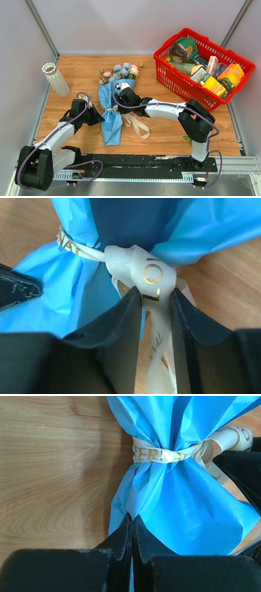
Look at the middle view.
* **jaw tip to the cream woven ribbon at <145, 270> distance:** 25 mm
